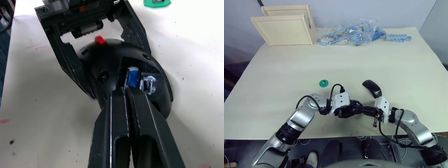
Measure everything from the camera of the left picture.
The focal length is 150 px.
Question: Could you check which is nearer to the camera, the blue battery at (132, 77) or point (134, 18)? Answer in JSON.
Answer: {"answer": "blue battery at (132, 77)"}

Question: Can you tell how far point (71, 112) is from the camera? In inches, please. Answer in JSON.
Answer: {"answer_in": 4.8}

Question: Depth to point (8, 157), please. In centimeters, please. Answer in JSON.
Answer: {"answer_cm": 10.4}

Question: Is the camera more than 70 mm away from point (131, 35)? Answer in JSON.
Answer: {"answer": true}

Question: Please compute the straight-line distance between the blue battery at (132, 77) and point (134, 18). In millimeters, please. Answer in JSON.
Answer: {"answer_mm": 67}

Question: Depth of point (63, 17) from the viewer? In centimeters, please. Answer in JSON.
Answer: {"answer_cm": 12.7}

